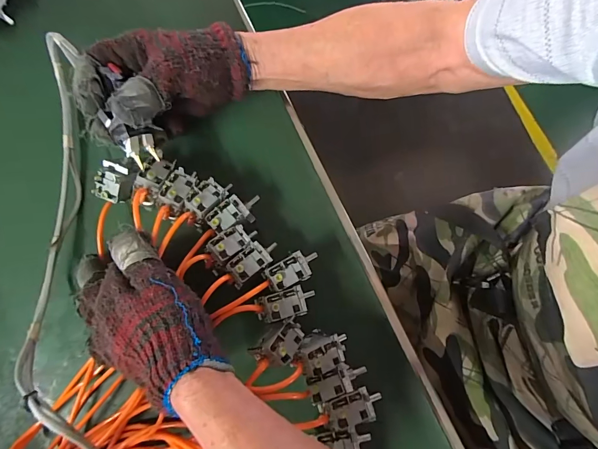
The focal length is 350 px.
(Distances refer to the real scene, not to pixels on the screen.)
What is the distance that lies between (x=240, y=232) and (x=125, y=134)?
134 millimetres

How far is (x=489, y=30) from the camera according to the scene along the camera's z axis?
0.860ft

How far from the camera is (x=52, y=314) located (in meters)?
0.367

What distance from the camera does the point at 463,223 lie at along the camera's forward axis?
407 millimetres

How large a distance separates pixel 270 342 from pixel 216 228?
0.115 m

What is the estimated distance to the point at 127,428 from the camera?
1.100 feet

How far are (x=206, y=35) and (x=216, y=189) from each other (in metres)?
0.140

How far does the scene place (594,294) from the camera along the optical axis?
0.675 ft

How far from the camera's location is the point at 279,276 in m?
0.312

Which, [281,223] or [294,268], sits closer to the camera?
[294,268]

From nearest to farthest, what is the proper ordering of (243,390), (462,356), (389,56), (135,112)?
(243,390)
(135,112)
(389,56)
(462,356)

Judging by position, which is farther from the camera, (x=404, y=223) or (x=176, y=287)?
(x=404, y=223)

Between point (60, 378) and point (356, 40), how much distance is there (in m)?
0.443

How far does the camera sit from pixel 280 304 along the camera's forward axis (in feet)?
1.010

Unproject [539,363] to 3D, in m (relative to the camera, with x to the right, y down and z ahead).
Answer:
(0.220, 0.127, 0.318)

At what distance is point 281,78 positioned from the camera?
0.352 metres

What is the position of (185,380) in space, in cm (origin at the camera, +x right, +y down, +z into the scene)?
(-7.8, 10.8, 24.0)

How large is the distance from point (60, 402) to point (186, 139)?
0.949 feet

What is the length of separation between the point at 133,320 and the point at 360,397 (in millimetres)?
196

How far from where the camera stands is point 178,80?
11.97 inches

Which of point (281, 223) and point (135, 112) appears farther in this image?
point (281, 223)

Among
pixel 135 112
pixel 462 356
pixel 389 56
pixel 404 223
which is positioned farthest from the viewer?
pixel 404 223

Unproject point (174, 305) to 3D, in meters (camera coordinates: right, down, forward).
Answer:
(-0.095, 0.061, 0.264)
